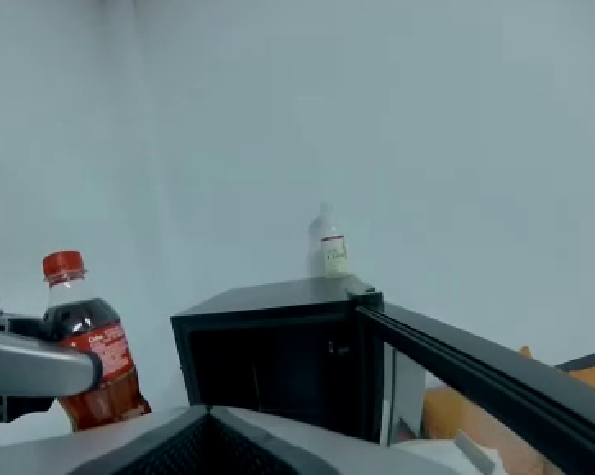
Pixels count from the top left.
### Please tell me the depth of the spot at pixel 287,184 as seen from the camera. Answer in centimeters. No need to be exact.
75 centimeters

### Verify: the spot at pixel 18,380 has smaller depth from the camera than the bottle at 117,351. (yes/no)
yes

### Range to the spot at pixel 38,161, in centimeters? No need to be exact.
44 centimeters

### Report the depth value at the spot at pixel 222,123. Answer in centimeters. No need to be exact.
77 centimeters

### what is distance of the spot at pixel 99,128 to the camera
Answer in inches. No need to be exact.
27 inches

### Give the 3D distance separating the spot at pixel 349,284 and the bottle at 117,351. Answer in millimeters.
485 millimeters

